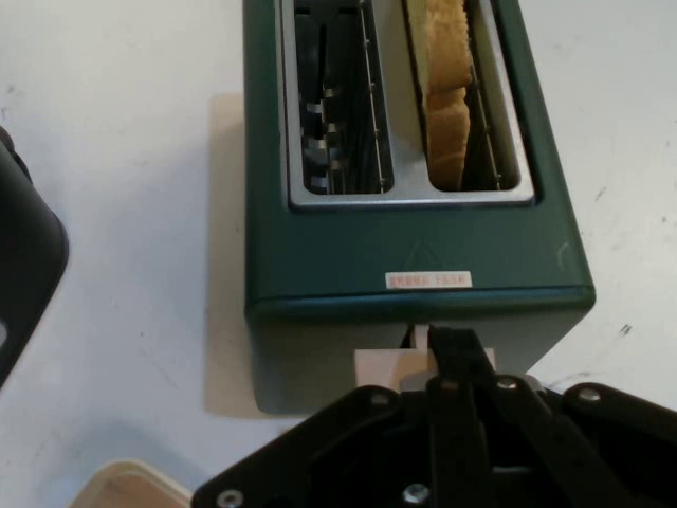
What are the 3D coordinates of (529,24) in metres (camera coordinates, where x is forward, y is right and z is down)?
(0.499, 0.147, -0.177)

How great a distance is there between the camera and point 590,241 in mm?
415

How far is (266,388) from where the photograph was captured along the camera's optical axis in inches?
11.61

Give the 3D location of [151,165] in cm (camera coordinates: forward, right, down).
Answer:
(42.4, -12.4, -5.8)

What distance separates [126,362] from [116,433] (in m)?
0.039

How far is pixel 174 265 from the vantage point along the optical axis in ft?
1.288

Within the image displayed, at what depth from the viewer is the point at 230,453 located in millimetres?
345

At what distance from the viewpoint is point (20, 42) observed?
46.5 centimetres

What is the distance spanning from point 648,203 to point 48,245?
0.378 m

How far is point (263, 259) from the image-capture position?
0.727 ft

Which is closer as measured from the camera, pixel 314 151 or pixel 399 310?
pixel 399 310

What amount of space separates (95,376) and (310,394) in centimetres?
13.5

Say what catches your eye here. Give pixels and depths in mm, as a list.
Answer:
- small label [430, 280]: 221 mm

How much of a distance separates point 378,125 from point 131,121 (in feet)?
0.790

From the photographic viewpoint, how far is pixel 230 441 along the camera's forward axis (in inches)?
13.66

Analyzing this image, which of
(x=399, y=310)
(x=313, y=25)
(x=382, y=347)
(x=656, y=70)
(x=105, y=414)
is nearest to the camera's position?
(x=399, y=310)

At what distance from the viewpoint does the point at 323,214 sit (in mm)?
230
